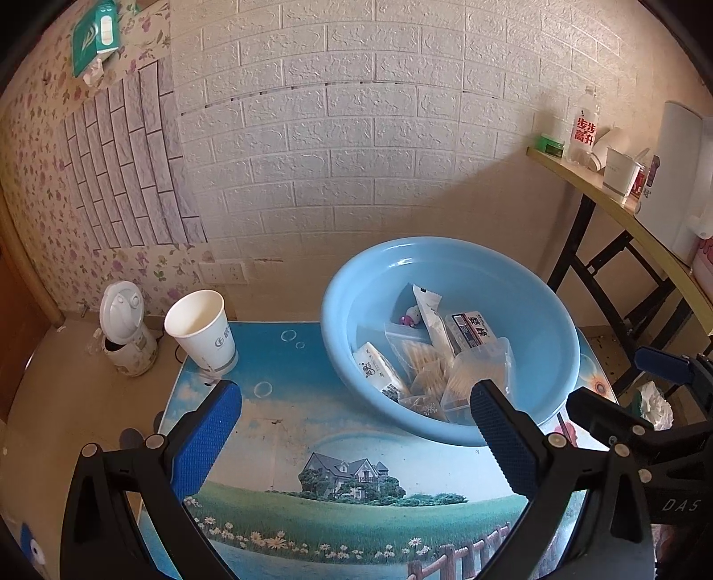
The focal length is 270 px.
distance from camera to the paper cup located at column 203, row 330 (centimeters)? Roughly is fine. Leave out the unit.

24

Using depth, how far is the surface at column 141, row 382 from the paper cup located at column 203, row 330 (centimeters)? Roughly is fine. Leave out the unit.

99

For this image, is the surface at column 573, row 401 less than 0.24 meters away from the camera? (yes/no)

Yes.

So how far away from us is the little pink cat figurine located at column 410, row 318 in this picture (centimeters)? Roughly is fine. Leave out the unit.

34

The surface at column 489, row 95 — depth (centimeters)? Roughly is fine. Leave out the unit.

43

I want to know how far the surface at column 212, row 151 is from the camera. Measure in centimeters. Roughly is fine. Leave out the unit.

55

